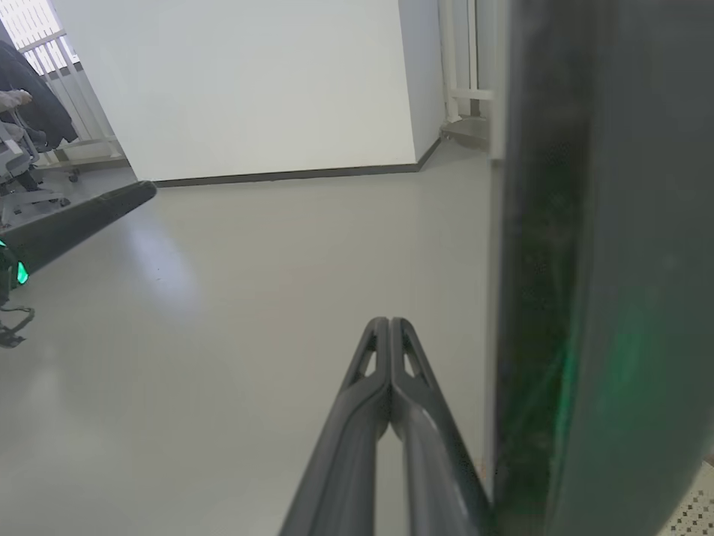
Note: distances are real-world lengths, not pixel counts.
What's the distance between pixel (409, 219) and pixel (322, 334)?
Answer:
about 53.5 cm
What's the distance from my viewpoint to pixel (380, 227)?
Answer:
about 117.7 cm
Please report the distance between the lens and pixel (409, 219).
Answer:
about 117.2 cm
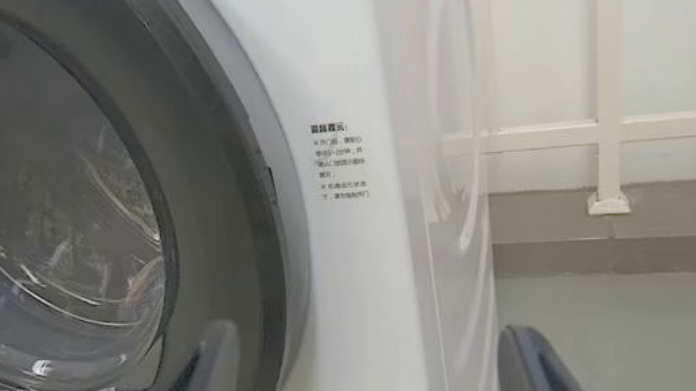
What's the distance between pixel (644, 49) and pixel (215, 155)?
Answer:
about 96.6 cm
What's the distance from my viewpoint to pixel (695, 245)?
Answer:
about 106.9 cm
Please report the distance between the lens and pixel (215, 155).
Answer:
about 34.8 cm
